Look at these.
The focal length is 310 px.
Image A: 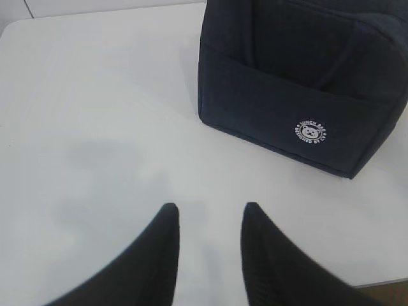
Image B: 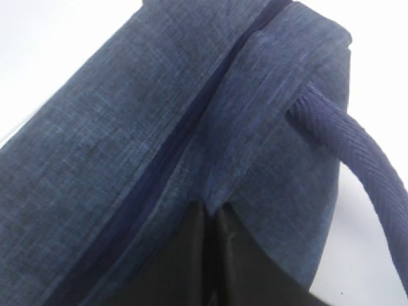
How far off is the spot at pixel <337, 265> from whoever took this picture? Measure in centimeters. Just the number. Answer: 23.0
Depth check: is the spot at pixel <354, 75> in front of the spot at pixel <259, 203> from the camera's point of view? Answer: No
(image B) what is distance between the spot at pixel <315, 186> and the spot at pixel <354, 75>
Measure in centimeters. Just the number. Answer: 21.2
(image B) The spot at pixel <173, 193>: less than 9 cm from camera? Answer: No
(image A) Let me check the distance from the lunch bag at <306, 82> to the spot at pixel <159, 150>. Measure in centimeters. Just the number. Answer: 18.6
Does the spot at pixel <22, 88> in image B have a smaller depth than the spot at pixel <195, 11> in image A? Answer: Yes
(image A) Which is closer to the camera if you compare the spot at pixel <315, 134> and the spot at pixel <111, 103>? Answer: spot at pixel <315, 134>
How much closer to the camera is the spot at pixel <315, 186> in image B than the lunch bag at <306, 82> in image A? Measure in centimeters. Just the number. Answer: 16.4
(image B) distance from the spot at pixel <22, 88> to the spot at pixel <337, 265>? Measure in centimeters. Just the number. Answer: 35.8
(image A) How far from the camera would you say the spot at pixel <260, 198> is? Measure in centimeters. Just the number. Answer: 34.4
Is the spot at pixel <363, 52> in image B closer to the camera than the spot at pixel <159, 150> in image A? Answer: Yes
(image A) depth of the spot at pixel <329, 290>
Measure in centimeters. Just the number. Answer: 6.5
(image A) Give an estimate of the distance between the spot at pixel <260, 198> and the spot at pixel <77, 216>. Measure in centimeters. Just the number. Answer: 19.7
